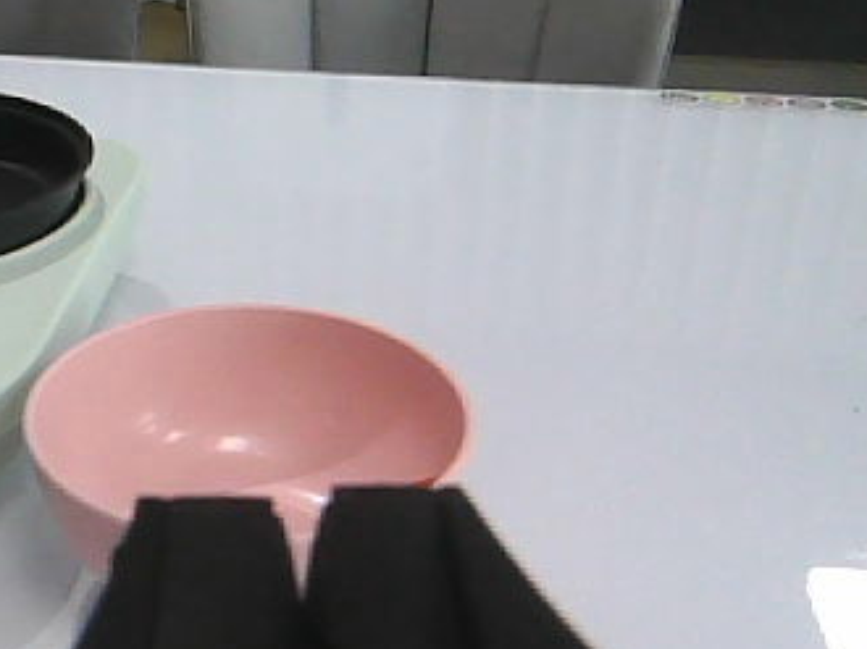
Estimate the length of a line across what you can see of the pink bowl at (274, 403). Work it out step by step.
True size ≈ 12.9 cm
Edges: (30, 445), (468, 422)
Size in the image = √((468 - 30)² + (445 - 422)²) = 439 px
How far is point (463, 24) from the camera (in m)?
1.338
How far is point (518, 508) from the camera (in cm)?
44.6
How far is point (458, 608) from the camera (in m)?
0.096
